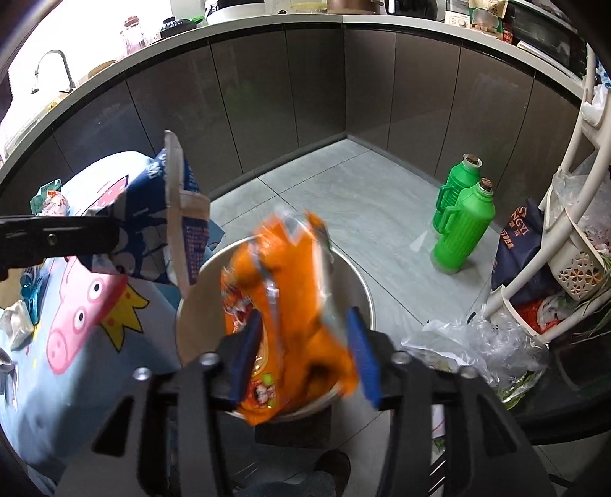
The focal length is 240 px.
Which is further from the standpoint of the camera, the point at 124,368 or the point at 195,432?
the point at 124,368

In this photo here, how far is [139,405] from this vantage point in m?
0.047

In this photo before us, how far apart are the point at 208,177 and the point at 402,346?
102.5 centimetres

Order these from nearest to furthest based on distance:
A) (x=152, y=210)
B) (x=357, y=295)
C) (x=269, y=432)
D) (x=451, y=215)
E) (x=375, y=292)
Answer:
1. (x=152, y=210)
2. (x=357, y=295)
3. (x=269, y=432)
4. (x=451, y=215)
5. (x=375, y=292)

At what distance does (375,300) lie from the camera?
0.713 meters

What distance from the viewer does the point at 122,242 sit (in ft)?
0.305

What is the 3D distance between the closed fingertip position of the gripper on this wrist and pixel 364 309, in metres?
0.099

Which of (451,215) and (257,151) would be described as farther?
(257,151)

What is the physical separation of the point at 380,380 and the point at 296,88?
46.99 inches

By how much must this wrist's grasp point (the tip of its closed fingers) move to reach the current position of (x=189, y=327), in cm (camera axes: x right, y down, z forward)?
(-12.6, 4.1, 9.1)

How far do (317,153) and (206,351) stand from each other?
1.229 metres

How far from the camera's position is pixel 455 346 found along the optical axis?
0.419 meters

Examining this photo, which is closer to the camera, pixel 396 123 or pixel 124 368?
pixel 124 368

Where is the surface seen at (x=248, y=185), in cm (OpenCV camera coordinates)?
(-29.2, -34.3, 111.7)

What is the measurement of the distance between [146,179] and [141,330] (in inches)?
4.83

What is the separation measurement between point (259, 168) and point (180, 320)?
1.054 meters

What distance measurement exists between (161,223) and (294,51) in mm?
1118

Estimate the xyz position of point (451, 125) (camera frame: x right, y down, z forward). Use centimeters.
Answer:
(60.8, -53.9, 73.3)

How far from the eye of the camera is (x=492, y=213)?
0.497 m

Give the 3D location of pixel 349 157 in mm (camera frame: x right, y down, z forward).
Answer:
(239, -533, 1201)

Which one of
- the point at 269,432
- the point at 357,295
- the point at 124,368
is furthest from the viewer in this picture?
the point at 269,432

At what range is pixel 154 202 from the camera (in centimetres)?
9.7

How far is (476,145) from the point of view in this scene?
692 mm

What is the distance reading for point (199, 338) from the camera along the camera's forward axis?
23.6 centimetres

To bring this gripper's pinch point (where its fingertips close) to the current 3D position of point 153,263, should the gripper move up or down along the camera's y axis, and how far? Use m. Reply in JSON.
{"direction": "up", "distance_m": 0.031}

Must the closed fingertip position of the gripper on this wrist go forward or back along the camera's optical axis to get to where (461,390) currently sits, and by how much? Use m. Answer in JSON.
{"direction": "back", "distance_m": 0.074}

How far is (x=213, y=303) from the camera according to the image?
0.267 meters
